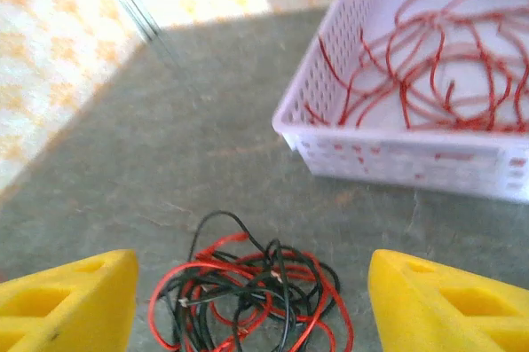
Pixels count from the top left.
how far left-right is the white basket at pixel [489, 165] relative to the hand
Measure in centimeters.
=> right: 16 centimeters
Along the approach vector, what's the offset from the TCP to the white basket at pixel [489, 165] in centimeters?
=> 13 centimeters
